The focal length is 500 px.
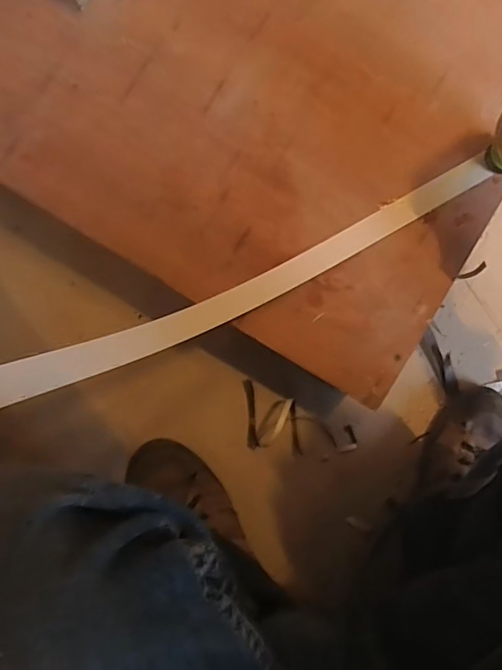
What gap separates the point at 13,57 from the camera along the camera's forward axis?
412 mm

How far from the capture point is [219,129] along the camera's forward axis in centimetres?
41.8

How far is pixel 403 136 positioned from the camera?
0.417 meters

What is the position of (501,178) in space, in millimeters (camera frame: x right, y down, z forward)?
(224, -140, 424)

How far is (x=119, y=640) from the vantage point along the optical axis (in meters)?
0.154

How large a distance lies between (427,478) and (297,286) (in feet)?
0.877

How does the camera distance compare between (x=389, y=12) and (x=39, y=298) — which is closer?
(x=389, y=12)

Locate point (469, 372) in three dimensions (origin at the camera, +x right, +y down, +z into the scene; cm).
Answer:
(25.1, 4.2, 55.3)

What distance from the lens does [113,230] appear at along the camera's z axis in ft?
1.356

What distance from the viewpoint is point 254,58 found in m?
0.416

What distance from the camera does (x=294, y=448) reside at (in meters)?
0.548

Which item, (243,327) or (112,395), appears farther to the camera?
(112,395)

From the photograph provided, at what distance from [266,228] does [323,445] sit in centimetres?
25.2

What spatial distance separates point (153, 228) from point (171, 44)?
152 mm

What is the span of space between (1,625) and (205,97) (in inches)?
15.39

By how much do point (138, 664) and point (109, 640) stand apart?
0.015 m

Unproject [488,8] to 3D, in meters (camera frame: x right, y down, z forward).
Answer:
(0.210, -0.288, 0.419)

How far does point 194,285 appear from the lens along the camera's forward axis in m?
0.419

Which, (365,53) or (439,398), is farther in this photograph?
(439,398)

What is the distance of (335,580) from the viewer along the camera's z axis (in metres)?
0.545

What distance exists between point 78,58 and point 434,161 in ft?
1.001
